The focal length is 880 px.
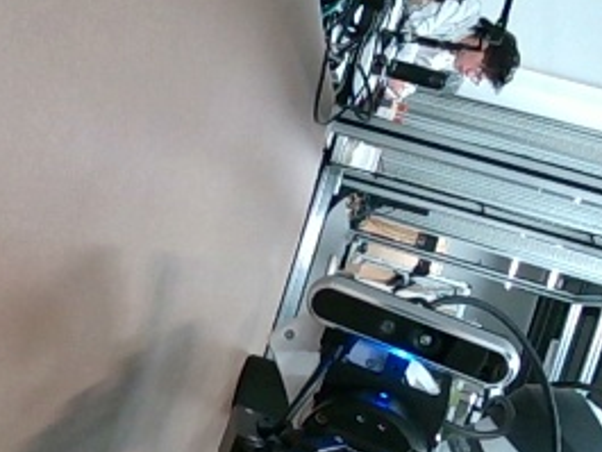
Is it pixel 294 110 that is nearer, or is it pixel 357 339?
pixel 357 339

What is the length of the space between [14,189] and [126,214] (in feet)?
0.499

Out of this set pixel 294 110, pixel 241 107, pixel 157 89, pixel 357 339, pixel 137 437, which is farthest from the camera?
pixel 294 110

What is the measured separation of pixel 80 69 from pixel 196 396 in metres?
0.616

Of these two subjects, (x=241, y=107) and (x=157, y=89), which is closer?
(x=157, y=89)

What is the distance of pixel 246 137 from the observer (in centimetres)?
77.6

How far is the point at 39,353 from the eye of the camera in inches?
15.29

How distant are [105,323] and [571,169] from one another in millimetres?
1164

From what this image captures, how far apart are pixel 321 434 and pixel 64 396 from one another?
14.0cm

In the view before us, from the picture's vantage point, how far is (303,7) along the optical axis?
2.916 feet

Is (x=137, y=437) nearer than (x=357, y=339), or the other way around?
(x=357, y=339)

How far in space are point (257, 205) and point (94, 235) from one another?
548 millimetres

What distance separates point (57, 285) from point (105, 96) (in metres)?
0.087

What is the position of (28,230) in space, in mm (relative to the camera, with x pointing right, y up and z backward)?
(-107, -2, -336)

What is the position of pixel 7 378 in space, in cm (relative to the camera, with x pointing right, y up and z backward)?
(-12.3, -6.4, -35.6)

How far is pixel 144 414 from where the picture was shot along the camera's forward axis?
0.659 metres

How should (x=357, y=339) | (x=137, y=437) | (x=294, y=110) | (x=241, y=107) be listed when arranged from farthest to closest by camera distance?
(x=294, y=110)
(x=241, y=107)
(x=137, y=437)
(x=357, y=339)

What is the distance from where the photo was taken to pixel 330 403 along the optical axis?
501mm

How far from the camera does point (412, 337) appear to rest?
20.55 inches

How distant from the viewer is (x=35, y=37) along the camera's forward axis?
0.984 feet

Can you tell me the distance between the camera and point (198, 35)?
1.705 ft

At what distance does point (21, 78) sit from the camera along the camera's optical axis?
0.975 feet

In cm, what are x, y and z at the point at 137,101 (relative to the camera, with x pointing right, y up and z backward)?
(-8.2, 6.2, -43.6)
